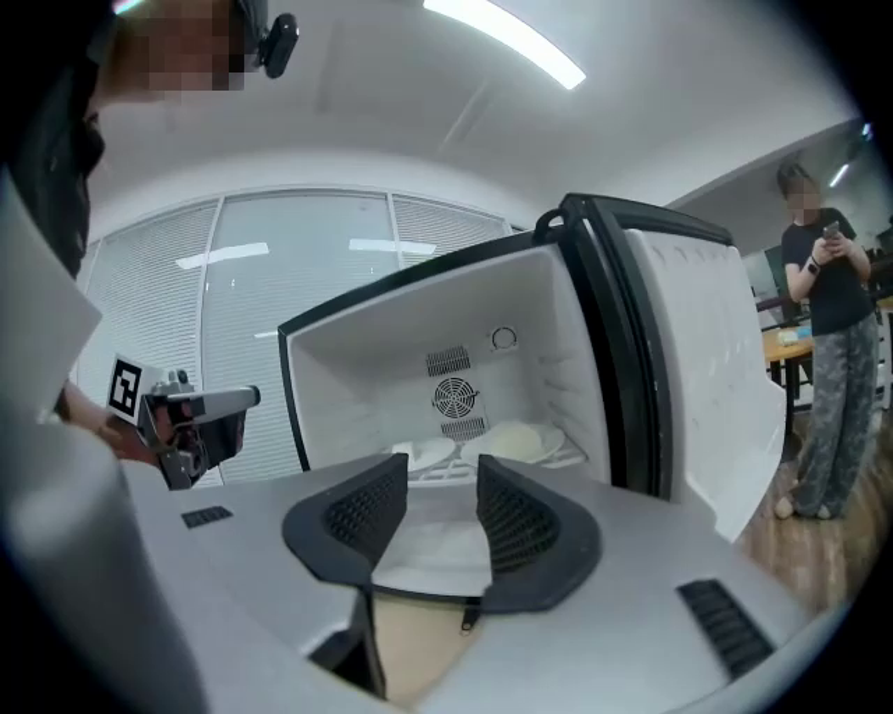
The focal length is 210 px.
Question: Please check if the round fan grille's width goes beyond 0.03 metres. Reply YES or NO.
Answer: YES

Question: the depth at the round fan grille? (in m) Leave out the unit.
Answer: 0.420

